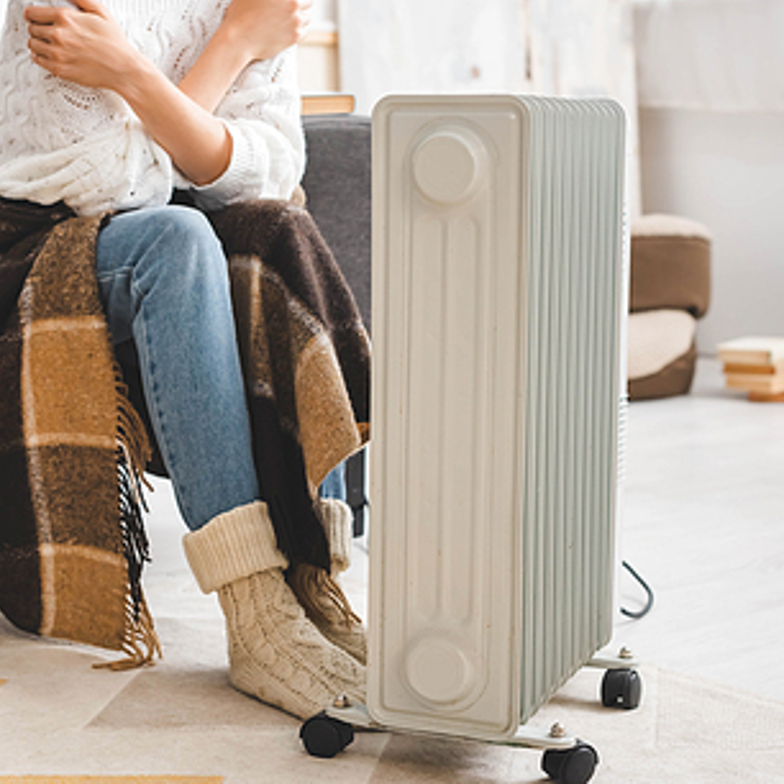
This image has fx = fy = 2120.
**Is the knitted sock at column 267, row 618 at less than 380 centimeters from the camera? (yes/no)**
Yes.

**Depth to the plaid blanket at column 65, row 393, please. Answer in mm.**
Looks like 2160 millimeters.

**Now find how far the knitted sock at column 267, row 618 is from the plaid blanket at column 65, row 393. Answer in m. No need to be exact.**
Estimated: 0.31 meters.

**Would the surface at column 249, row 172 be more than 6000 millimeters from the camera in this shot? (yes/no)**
No.

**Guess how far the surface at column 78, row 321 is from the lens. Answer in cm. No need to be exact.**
Maybe 215 centimeters.

